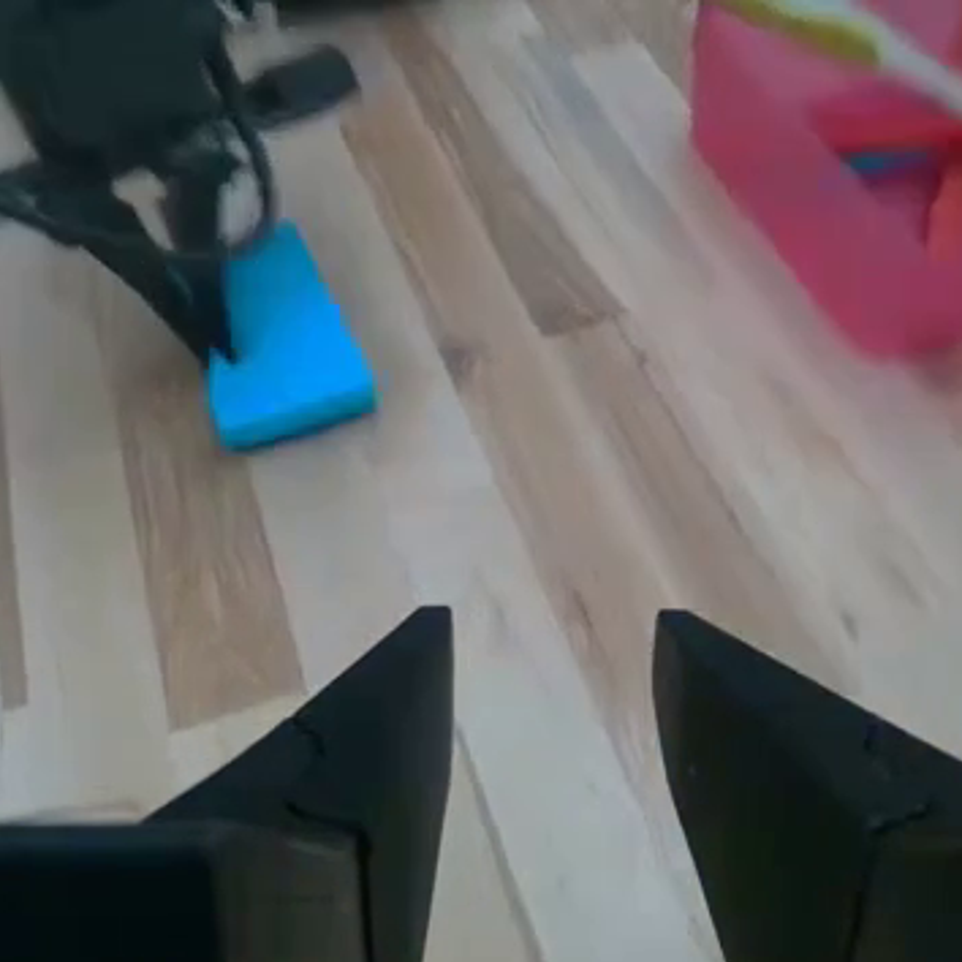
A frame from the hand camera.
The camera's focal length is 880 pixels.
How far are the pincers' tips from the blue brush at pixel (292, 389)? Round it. Approx. 0.25 meters
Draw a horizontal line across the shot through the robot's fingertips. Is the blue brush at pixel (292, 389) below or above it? Above
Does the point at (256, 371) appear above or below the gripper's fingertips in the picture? Above
